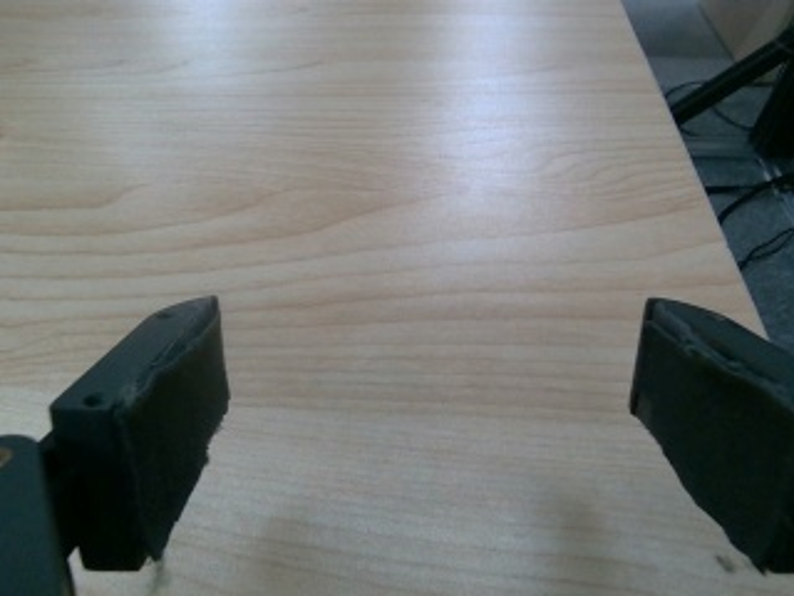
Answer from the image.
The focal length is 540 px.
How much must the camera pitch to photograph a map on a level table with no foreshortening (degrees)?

40°

